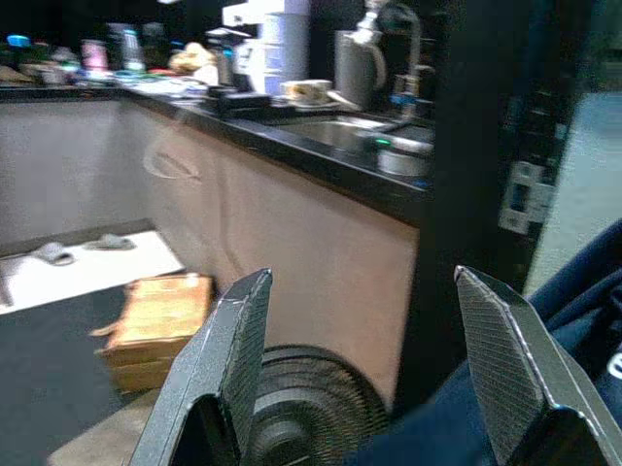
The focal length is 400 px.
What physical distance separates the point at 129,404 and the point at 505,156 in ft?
4.010

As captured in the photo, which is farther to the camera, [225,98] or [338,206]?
[225,98]

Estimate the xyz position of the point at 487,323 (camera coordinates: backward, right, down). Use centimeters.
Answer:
(-8.8, 3.8, 2.0)

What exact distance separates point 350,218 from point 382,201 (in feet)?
0.381

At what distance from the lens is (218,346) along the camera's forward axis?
7.4 cm

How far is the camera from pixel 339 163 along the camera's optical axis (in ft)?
2.350

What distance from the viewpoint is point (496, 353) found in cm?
8.3

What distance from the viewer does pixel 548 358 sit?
0.071 meters

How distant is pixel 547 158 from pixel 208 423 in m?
0.440

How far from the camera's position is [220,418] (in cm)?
6.8

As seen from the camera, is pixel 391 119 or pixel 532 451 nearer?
pixel 532 451

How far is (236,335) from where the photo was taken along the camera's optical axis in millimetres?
77

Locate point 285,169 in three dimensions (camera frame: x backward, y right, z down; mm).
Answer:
(-904, -68, -142)

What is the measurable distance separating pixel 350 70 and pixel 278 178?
430mm

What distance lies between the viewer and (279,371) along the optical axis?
22.97 inches

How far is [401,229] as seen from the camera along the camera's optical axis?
25.47 inches

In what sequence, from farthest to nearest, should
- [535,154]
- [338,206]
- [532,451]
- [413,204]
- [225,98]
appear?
[225,98] > [338,206] > [413,204] > [535,154] > [532,451]

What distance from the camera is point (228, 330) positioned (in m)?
0.079

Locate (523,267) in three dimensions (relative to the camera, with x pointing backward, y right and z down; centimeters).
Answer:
(-45.4, 23.8, 4.1)

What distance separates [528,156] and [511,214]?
0.217 ft

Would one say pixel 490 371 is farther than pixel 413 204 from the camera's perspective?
No

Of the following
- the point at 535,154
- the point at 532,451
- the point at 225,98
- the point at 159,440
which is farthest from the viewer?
the point at 225,98

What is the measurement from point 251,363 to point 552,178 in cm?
42.4
